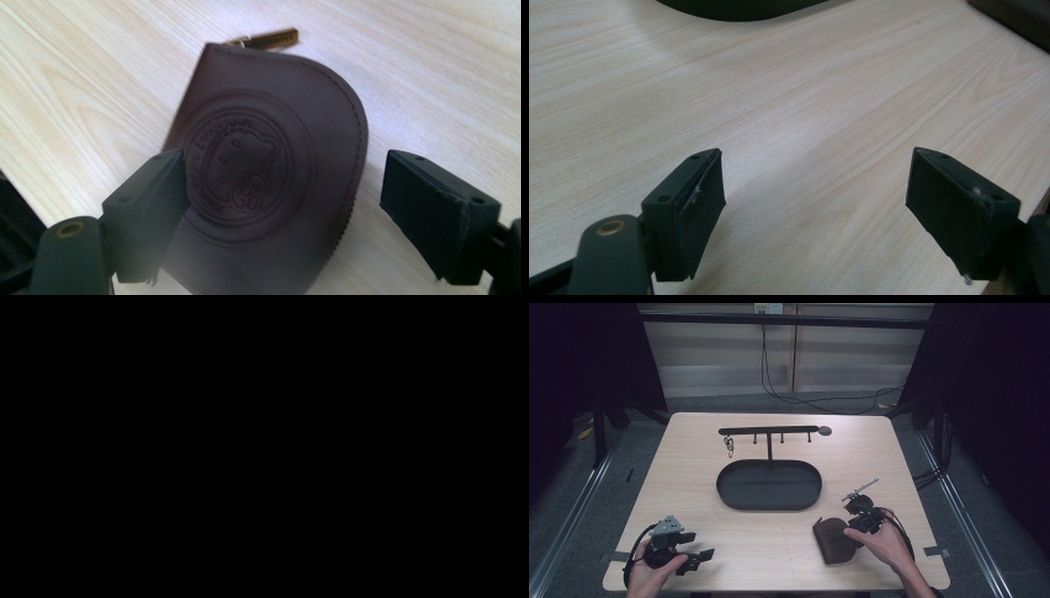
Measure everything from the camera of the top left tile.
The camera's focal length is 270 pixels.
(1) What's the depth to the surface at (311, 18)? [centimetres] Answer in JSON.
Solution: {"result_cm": 13.2}
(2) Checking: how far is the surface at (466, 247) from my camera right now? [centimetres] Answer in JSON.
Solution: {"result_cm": 6.3}
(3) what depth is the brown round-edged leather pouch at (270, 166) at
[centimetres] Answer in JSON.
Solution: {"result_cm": 10.7}
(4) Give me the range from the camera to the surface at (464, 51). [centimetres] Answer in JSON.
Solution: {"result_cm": 11.5}
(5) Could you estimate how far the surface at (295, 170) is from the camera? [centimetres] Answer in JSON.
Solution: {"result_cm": 10.5}
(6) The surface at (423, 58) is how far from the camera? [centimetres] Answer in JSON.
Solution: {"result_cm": 11.9}
